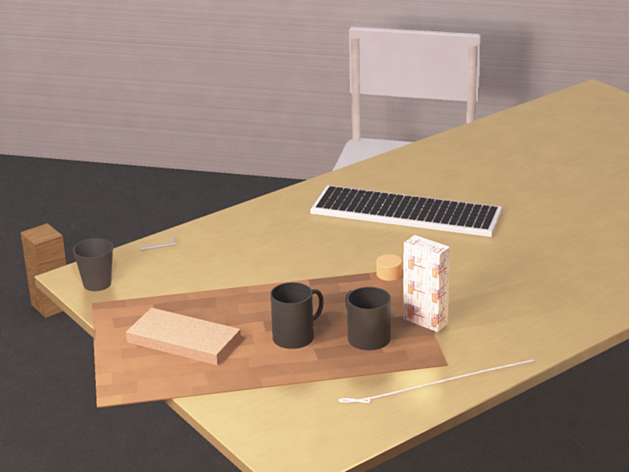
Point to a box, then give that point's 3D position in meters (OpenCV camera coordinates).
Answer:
(183, 336), at (-0.262, 0.201, 2.698)

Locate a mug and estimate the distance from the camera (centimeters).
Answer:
[293, 315], 265.7 centimeters

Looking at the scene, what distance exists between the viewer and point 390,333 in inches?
106.44

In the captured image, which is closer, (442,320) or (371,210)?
(442,320)

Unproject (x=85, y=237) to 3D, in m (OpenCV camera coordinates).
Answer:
(-0.835, 0.004, 4.911)

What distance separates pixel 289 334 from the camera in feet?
8.79

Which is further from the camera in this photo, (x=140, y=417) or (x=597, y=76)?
(x=597, y=76)

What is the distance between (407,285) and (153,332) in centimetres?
52.2

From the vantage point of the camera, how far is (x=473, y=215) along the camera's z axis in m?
3.14

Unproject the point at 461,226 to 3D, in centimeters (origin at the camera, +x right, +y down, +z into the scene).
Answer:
(33.7, -2.1, 309.7)

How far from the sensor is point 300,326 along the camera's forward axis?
2.67 m

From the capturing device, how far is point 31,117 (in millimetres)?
5433

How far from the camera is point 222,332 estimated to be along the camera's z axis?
270.7 centimetres

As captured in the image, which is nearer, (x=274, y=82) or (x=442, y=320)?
(x=442, y=320)

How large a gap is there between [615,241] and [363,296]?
67.4 centimetres

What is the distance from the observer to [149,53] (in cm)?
516.9

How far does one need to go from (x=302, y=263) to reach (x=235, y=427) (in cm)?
60.8

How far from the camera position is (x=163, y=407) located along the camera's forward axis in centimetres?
398.2

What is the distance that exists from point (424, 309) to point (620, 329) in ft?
1.31
